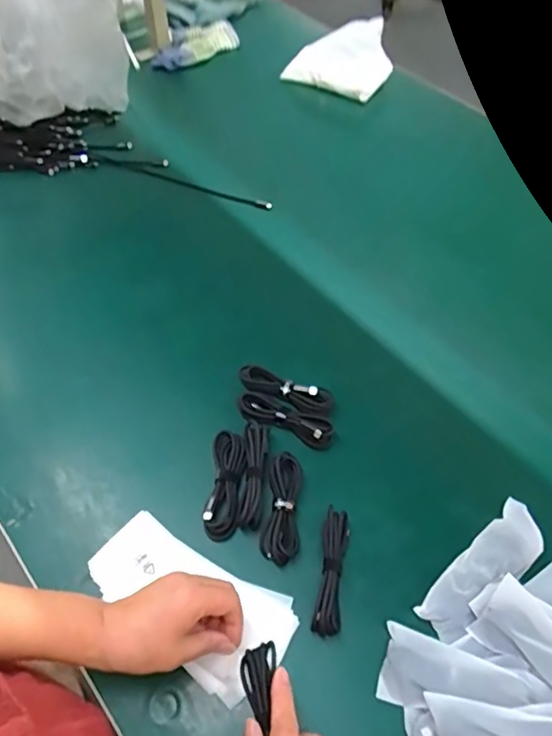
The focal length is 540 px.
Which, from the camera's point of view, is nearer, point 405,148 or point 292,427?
point 292,427

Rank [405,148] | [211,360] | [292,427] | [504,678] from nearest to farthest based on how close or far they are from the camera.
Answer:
1. [504,678]
2. [292,427]
3. [211,360]
4. [405,148]

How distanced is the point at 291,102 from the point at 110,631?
0.943m

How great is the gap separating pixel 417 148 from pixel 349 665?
0.882 metres

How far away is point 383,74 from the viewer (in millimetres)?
1026

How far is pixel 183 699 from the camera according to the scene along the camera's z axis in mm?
464

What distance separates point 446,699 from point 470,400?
0.365 m

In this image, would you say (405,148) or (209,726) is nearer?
(209,726)

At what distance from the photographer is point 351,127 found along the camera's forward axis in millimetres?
1012

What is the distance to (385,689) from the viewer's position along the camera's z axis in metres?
0.471

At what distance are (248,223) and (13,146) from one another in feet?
1.383

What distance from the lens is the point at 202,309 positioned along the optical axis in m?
0.738

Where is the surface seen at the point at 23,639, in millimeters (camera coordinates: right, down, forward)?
(-175, 188, 375)

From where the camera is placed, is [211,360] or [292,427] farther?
[211,360]

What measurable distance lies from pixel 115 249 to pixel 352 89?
575 mm

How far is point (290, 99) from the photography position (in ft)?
3.363

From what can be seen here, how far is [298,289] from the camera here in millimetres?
751

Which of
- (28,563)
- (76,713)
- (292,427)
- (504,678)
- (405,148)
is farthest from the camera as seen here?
(405,148)

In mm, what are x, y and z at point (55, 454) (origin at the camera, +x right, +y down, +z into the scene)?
(-289, 114, 713)

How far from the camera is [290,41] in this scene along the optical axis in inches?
42.35

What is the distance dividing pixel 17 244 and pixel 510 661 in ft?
2.544

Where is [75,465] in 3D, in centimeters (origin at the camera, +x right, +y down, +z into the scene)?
(-26.1, 12.7, 70.5)

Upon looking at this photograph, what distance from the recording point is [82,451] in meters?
0.713
